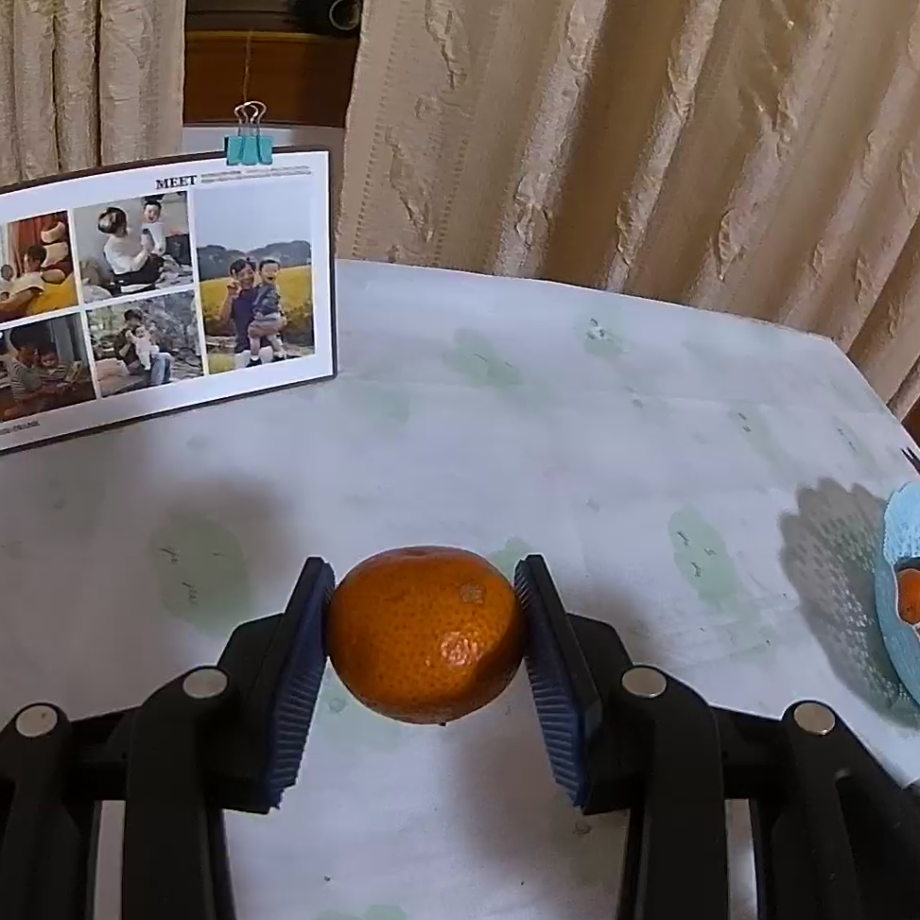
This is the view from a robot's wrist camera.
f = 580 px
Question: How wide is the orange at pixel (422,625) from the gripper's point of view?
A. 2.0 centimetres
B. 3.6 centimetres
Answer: B

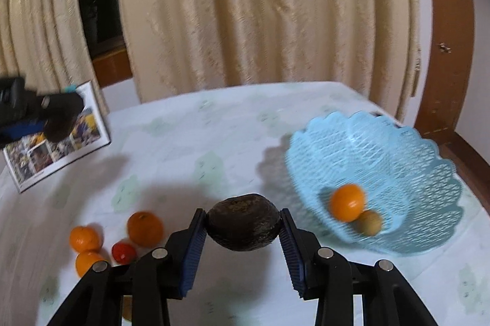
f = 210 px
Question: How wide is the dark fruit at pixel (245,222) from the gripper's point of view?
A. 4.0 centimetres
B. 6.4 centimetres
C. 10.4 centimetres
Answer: A

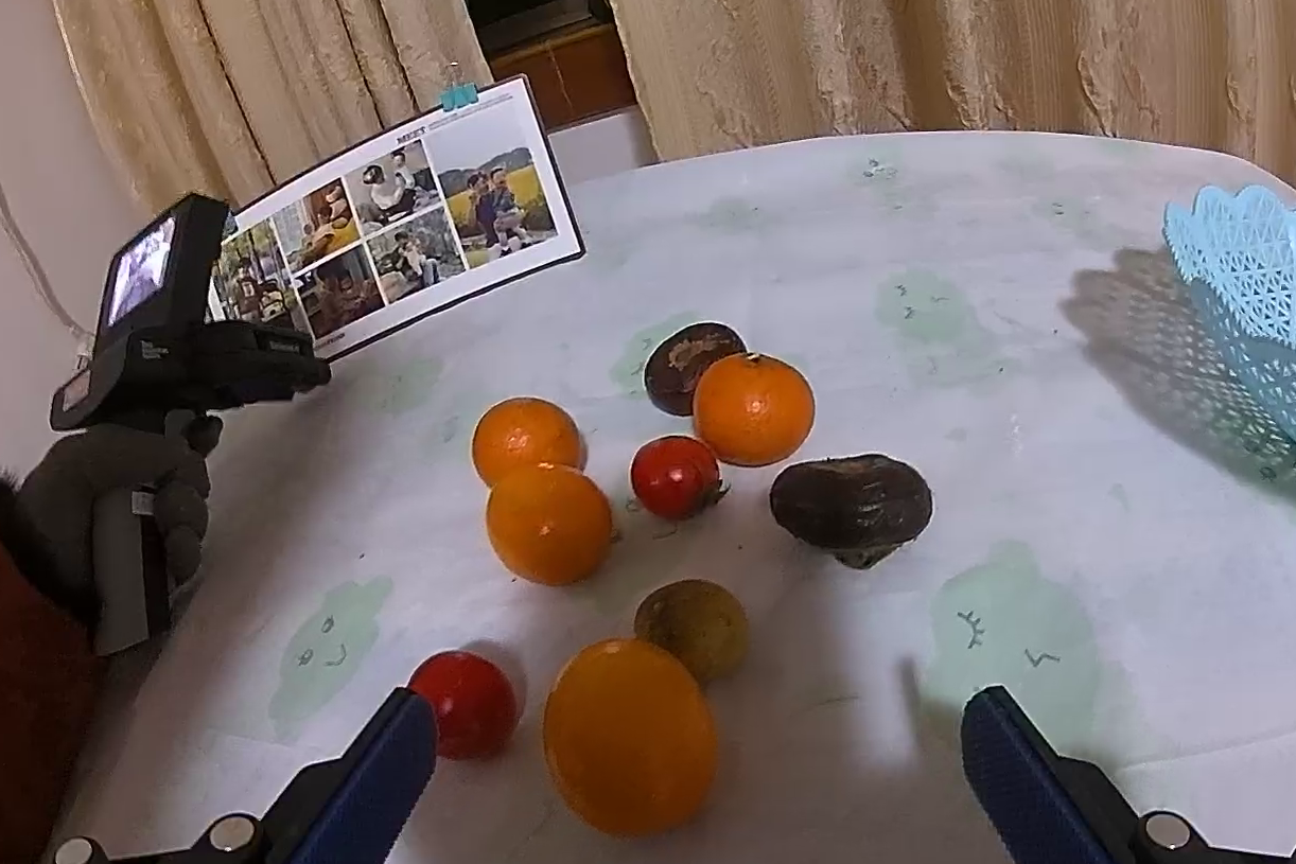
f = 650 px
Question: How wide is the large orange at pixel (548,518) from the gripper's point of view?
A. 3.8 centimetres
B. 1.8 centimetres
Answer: A

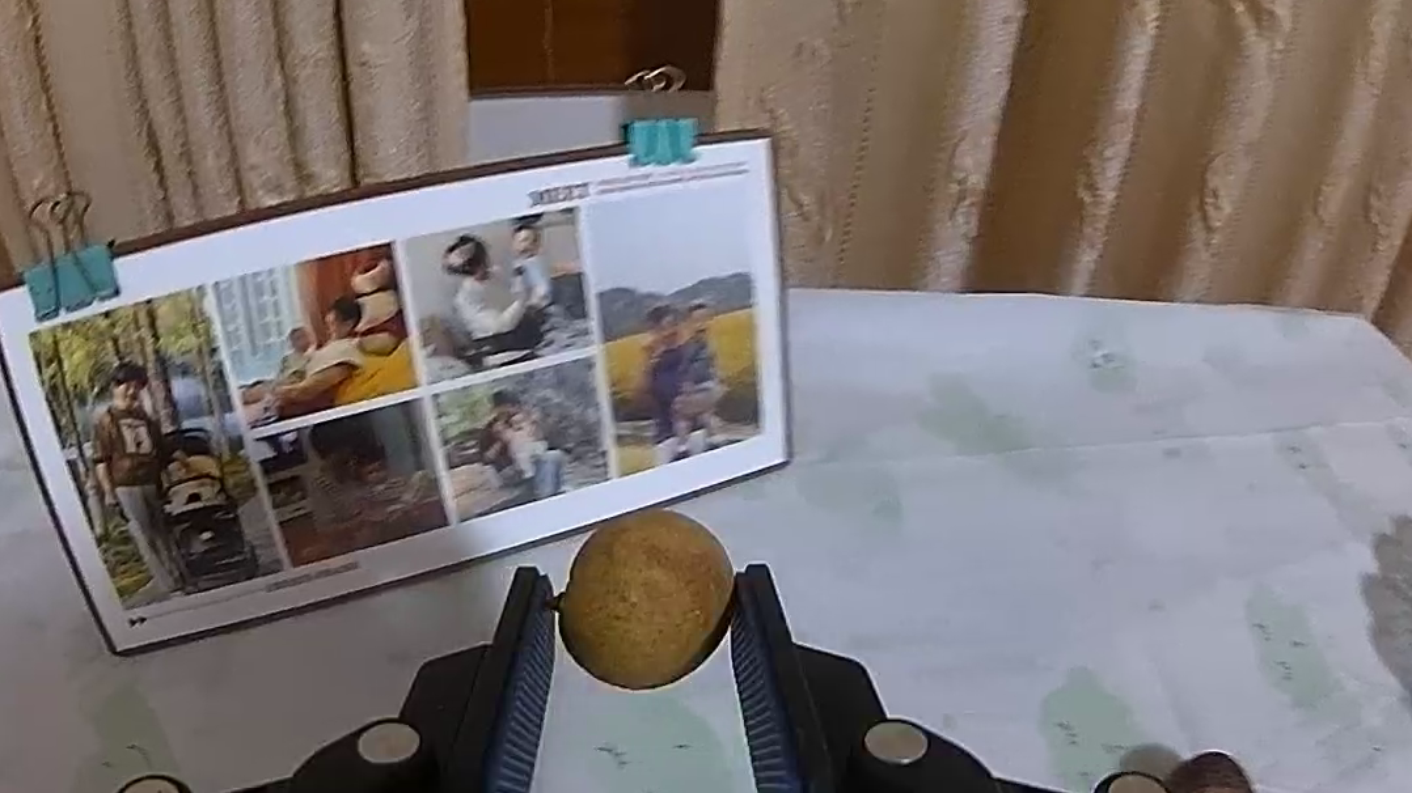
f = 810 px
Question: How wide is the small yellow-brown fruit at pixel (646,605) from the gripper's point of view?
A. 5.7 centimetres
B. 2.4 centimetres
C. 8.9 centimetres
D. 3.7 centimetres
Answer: B

